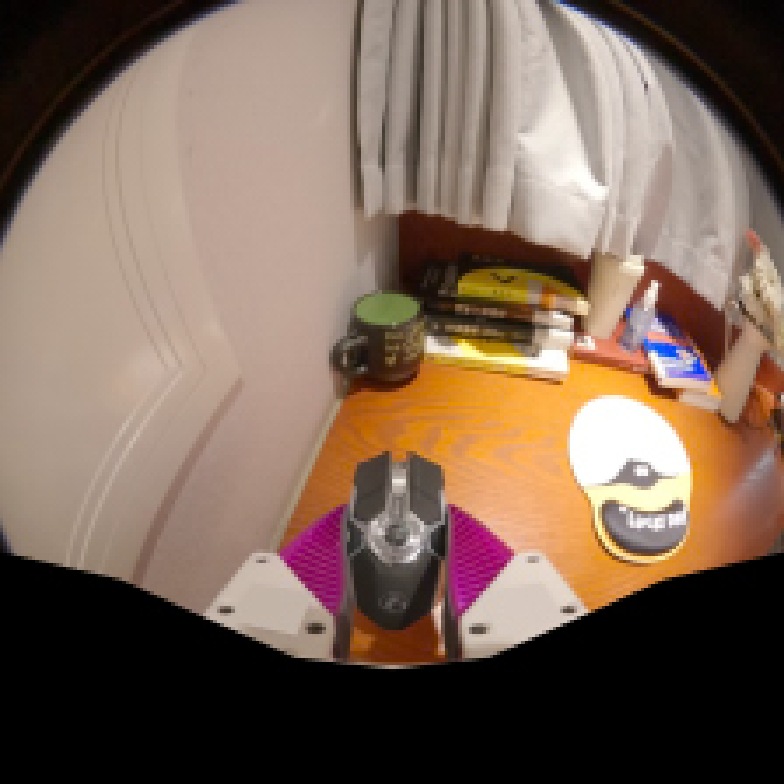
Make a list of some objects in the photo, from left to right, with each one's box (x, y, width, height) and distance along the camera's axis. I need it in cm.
dark green mug: [329, 290, 95, 92]; 34.0 cm
book: [420, 256, 168, 59]; 43.4 cm
book: [424, 336, 146, 46]; 40.8 cm
book: [424, 298, 150, 31]; 42.6 cm
book: [427, 315, 147, 35]; 41.6 cm
book: [458, 252, 126, 42]; 45.7 cm
book: [570, 318, 81, 56]; 41.8 cm
white bottle: [581, 252, 63, 88]; 35.4 cm
white bottle: [620, 280, 38, 74]; 35.4 cm

